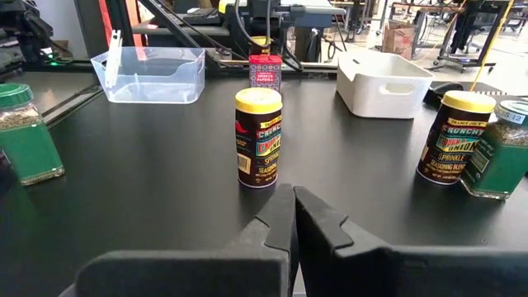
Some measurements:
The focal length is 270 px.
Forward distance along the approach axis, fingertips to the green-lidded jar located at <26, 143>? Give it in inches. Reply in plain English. The axial distance from the jaws to the green-lidded jar located at <26, 143> is 7.3 inches.
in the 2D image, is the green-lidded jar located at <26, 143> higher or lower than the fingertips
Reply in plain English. The green-lidded jar located at <26, 143> is higher in the 2D image.
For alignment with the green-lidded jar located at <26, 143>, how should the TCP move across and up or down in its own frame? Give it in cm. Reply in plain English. The sideways and vertical offset from the gripper's axis to the green-lidded jar located at <26, 143> is 28.2 centimeters to the left and 4.1 centimeters down.
